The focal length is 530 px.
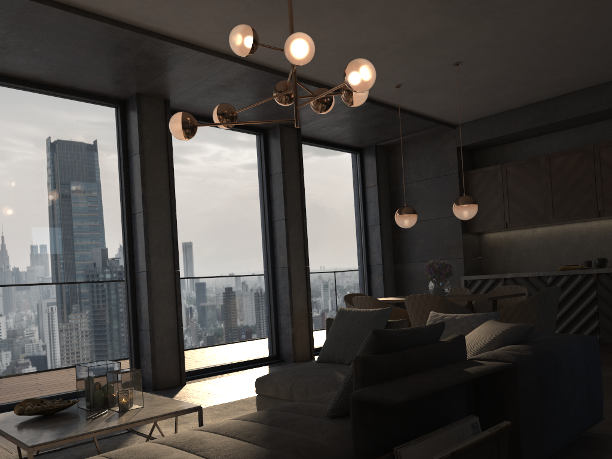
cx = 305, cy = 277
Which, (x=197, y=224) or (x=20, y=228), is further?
(x=197, y=224)

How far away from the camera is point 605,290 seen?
599 cm

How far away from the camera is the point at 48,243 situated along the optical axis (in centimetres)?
495

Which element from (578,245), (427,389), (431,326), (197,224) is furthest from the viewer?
(578,245)

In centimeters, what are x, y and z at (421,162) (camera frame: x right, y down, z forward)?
(170, -170, 778)

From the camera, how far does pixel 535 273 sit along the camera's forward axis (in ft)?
21.4

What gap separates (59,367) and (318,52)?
377 centimetres

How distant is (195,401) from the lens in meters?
4.69

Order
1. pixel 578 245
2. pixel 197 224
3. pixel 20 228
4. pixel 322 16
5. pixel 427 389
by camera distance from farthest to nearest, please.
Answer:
pixel 578 245 > pixel 197 224 > pixel 20 228 > pixel 322 16 > pixel 427 389

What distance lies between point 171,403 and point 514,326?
6.65 feet

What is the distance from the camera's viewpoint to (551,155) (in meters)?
6.57

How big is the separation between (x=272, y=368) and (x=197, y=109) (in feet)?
10.2

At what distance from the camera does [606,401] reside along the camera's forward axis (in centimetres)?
384

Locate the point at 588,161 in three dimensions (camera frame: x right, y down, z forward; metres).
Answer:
(3.36, -1.38, 6.27)

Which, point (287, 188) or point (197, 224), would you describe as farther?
point (287, 188)

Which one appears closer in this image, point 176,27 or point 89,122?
point 176,27

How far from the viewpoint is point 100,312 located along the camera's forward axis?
5.26 meters

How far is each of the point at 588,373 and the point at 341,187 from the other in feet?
17.4

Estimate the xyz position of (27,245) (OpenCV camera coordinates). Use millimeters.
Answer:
(-2547, -292, 4831)

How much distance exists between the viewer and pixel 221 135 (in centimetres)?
639

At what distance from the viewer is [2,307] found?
4.67 m

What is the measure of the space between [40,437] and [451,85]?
17.1ft

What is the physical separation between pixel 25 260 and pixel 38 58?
69.2 inches
